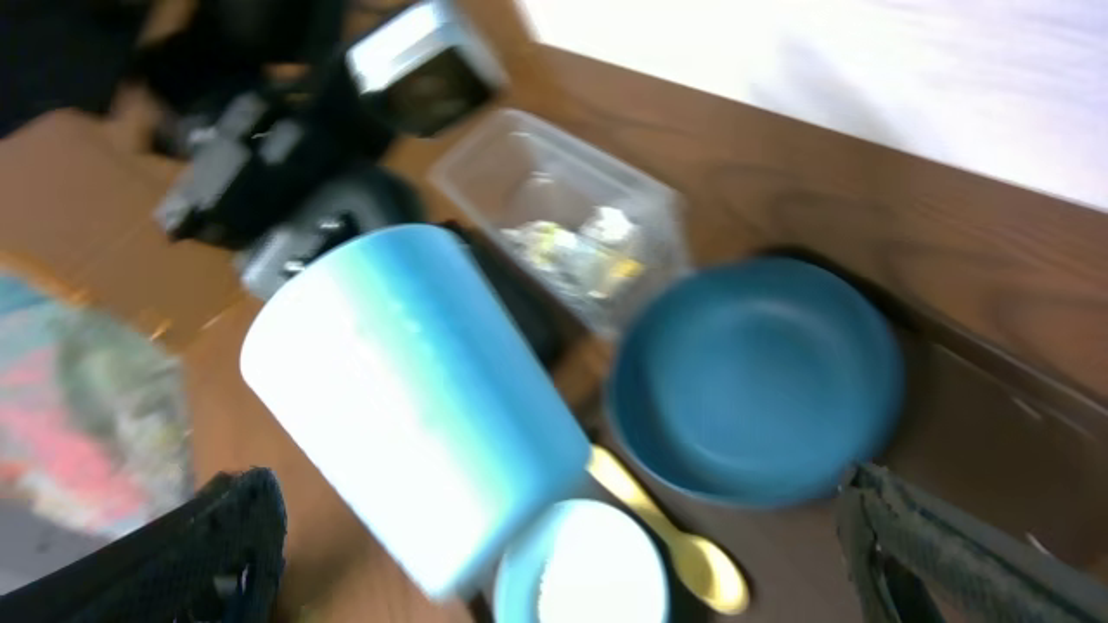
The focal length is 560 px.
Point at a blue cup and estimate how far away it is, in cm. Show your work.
Pixel: (393, 372)
Edge pixels: (314, 264), (526, 524)
Size in pixels = √((526 − 314)² + (524 − 264)²) = 335 px
Real size ≈ 8.3 cm
Distance = focal length × real size / size in pixels = 560 × 8.3 / 335 = 13.9 cm
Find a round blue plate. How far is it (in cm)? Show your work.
Pixel: (755, 383)
Edge pixels: (663, 479), (854, 289)
Size in pixels = √((854 − 663)² + (479 − 289)²) = 269 px
Real size ≈ 19.6 cm
Distance = focal length × real size / size in pixels = 560 × 19.6 / 269 = 40.8 cm
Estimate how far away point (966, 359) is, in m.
0.388
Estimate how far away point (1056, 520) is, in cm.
32.1
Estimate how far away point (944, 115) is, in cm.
45.2
